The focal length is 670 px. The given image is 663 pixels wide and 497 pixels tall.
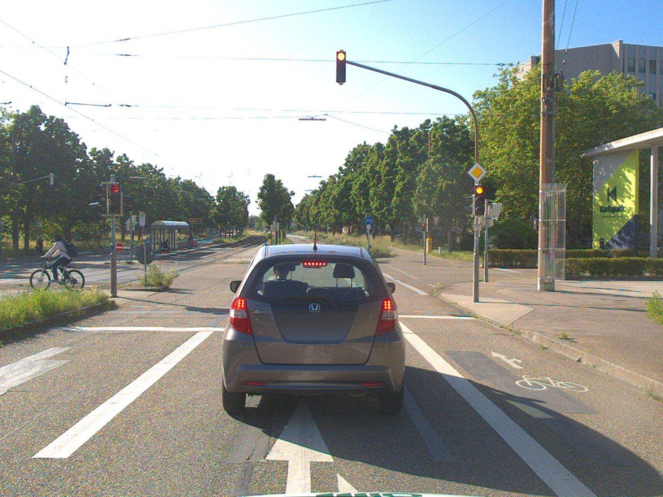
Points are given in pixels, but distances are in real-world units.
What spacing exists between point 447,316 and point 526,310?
239 centimetres

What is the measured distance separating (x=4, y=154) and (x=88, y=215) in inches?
890

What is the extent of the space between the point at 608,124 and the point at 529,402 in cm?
4996

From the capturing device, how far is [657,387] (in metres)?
7.33

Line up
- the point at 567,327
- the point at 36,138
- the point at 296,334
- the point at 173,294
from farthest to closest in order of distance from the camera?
the point at 36,138, the point at 173,294, the point at 567,327, the point at 296,334

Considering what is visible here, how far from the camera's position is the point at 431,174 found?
188 ft

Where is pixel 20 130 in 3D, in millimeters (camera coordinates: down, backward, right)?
(-11335, -67250, -31210)

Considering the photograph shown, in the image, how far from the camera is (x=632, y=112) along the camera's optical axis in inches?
1986

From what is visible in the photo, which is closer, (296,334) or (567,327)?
(296,334)

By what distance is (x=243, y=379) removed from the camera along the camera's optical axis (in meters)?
5.67

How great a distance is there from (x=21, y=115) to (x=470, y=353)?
6816cm

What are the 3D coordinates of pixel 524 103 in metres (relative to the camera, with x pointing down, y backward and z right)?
(-11.15, -53.74, 15.52)

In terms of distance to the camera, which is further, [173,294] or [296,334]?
[173,294]

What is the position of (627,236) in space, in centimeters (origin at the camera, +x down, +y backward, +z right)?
(-85, -4924, 2186)

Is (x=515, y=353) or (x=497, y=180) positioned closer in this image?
(x=515, y=353)

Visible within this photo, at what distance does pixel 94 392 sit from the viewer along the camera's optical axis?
22.7ft

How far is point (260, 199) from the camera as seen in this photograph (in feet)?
187

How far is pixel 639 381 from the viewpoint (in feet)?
26.1

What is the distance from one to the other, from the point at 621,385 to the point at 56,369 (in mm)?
6744

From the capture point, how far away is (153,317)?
13994 millimetres

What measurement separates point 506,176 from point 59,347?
49.3 m

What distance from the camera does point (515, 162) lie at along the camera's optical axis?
53896 millimetres

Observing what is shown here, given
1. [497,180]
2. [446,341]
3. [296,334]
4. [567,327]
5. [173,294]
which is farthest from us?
[497,180]
